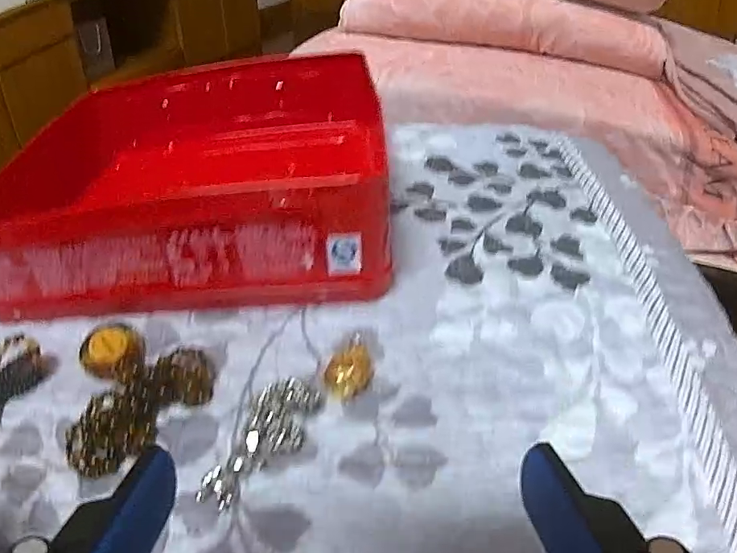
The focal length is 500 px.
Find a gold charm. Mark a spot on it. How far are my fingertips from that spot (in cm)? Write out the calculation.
Where the fingertips would meet: at (354, 459), depth ≈ 12.9 cm
Gold charm: at (348, 373), depth ≈ 20.6 cm
Ahead = object depth - fingertip depth = 20.6 - 12.9 = 7.7 cm
Right of the fingertips ≈ -0.2 cm
Down from the fingertips ≈ -1.5 cm
Straight-line distance = sqrt(ahead^2 + right^2 + down^2) = sqrt(7.7^2 + (-0.2)^2 + (-1.5)^2) = 7.8 cm
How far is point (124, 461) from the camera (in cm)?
18.2
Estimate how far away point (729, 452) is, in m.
0.164
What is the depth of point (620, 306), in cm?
23.0
